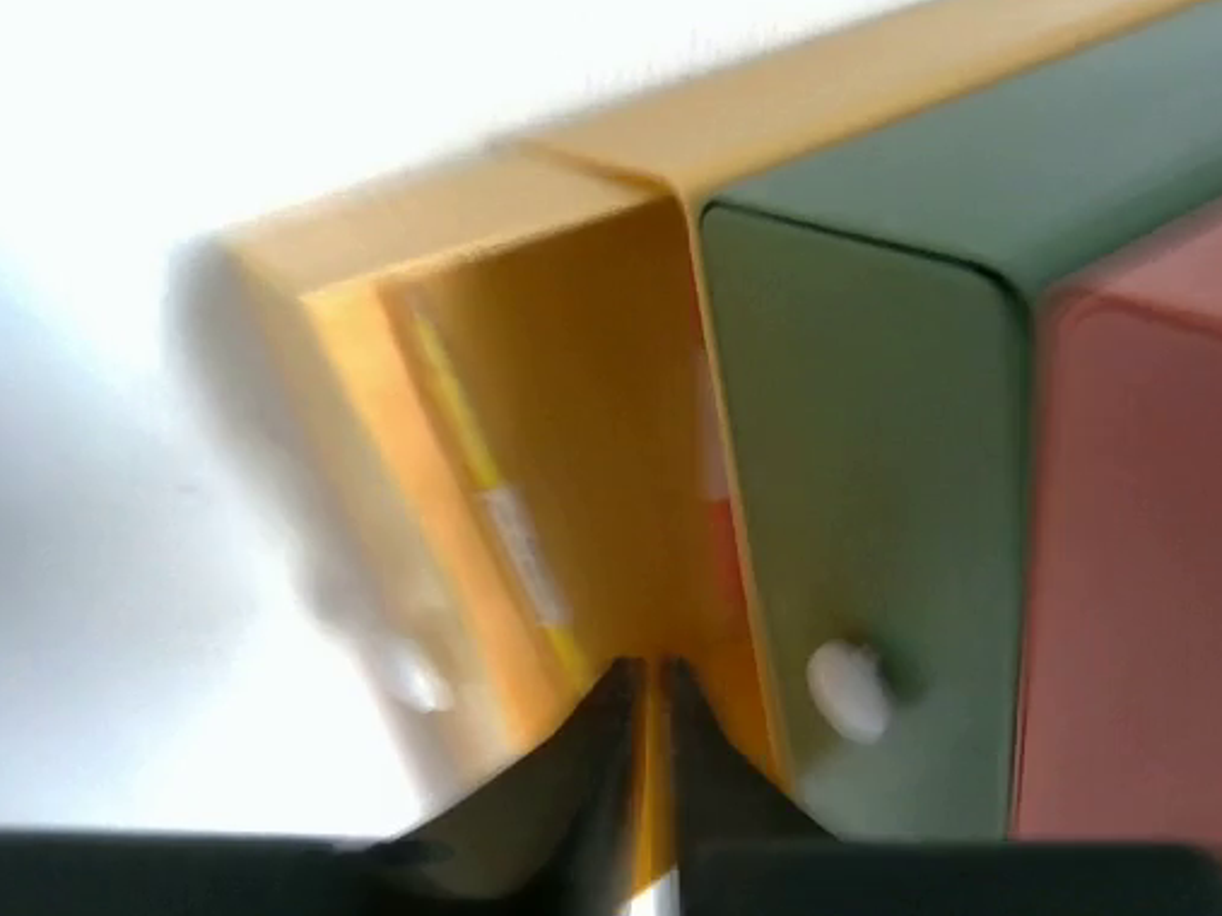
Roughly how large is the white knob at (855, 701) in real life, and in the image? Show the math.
Physical span ~ 2.3 cm
Endpoints: (827, 641), (874, 741)
Span in the image = sqrt((874 - 827)**2 + (741 - 641)**2) = 110 px
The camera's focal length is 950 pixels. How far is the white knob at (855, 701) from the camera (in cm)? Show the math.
Depth = focal length * physical span / span in the image = 950 * 2.3 / 110 = 19.9 cm
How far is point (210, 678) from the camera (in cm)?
23.1
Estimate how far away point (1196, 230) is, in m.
0.116
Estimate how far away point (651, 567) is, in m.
0.294
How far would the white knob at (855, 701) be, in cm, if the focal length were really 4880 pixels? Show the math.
Depth = focal length * physical span / span in the image = 4880 * 2.3 / 110 = 102.0 cm
